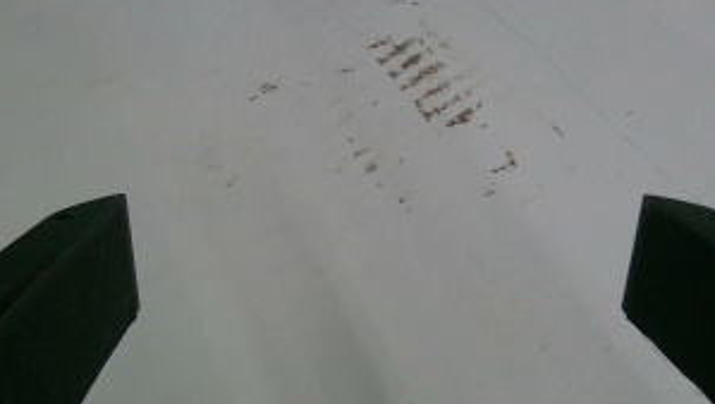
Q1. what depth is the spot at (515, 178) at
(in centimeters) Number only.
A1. 24.9

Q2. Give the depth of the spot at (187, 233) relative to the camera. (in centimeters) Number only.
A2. 23.7

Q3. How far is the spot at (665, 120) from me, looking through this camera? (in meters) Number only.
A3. 0.263

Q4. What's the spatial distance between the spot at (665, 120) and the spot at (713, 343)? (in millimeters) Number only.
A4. 215

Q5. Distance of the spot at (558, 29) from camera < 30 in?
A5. yes

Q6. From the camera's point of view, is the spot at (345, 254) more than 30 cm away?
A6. no

